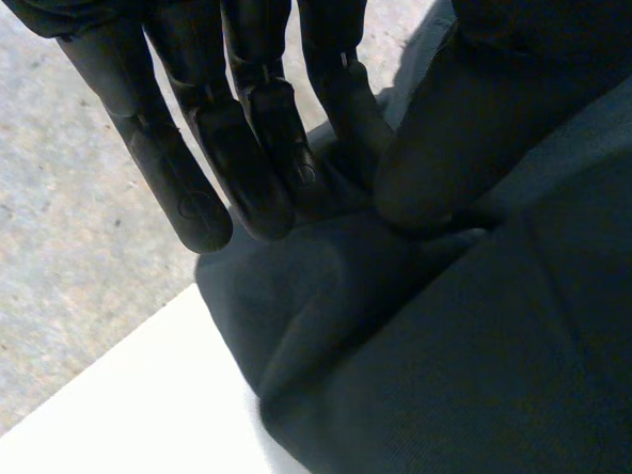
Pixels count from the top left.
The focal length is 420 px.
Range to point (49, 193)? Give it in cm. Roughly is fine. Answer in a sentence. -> The z-distance from the camera to point (49, 193) is 41 cm.
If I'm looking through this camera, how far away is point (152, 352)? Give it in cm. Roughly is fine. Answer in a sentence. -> The range from the camera to point (152, 352) is 34 cm.
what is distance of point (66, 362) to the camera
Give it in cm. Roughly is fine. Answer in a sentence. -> As far as I can tell, point (66, 362) is 42 cm from the camera.
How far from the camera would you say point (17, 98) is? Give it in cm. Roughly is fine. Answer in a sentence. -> The distance between the lens and point (17, 98) is 39 cm.
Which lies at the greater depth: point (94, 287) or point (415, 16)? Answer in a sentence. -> Seen from the camera, of point (94, 287) and point (415, 16) the further one is point (415, 16).
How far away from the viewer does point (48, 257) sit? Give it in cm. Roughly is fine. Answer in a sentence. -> Point (48, 257) appears at a camera distance of 41 cm.
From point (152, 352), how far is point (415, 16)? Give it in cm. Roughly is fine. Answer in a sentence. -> Point (415, 16) lies at a distance from point (152, 352) of about 52 cm.
